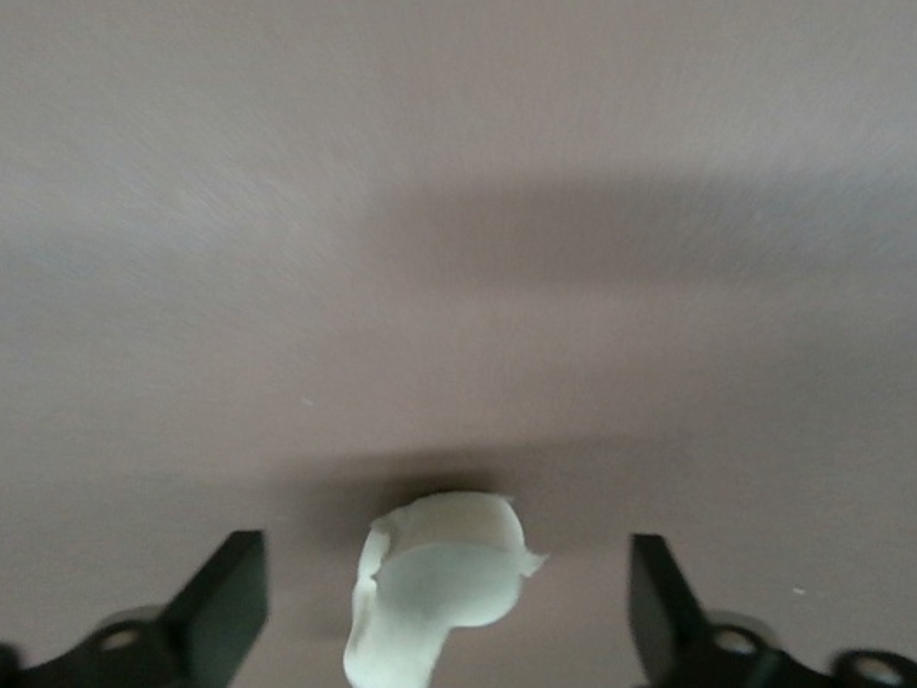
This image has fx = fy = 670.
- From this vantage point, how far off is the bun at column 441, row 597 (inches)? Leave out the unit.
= 6.6
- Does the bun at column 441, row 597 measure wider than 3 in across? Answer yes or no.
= No
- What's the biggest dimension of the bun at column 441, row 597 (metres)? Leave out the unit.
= 0.058
